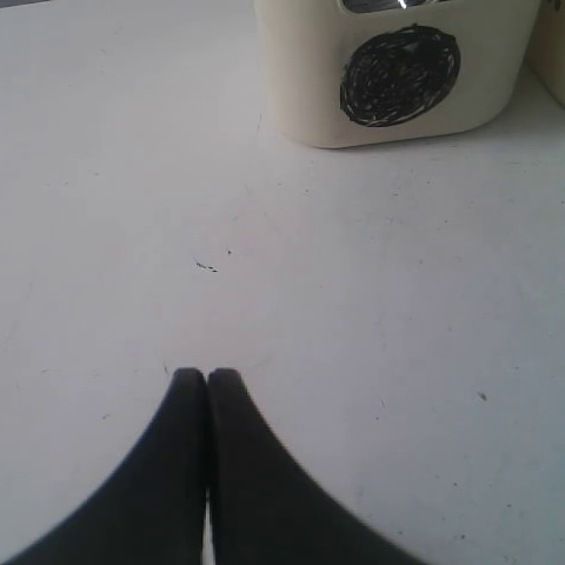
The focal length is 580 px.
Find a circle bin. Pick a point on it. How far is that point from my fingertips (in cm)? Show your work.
Where the fingertips would meet: at (207, 410), depth: about 12.0 cm
Circle bin: at (363, 71), depth: about 33.3 cm
Ahead = object depth - fingertip depth = 33.3 - 12.0 = 21.3 cm
Right of the fingertips: about 9.2 cm
Down from the fingertips: about -13.8 cm
Total distance = sqrt(ahead^2 + right^2 + down^2) = sqrt(21.3^2 + 9.2^2 + (-13.8)^2) = 27.0 cm
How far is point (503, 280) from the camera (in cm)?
28.8
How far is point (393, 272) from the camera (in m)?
0.303
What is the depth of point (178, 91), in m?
0.475
